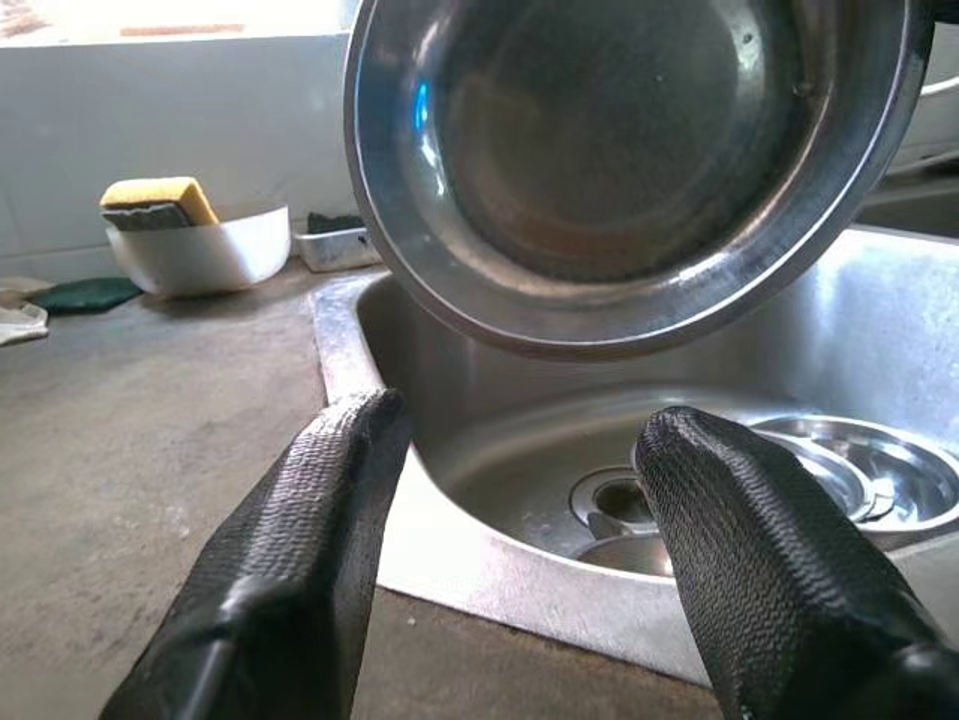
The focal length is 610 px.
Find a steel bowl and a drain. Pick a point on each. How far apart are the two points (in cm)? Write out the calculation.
Steel bowl: pixel (588, 176), depth ~ 23.2 cm
Drain: pixel (610, 494), depth ~ 54.4 cm
Gap in the image plane ~ 20.5 cm
Depth gap = 54.4 - 23.2 = 31.2 cm
Total distance = sqrt(gap in the image plane**2 + depth gap**2) = sqrt(20.5**2 + 31.2**2) = 37.3 cm
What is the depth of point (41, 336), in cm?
40.8
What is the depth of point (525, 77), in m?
0.24
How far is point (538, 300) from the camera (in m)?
0.23
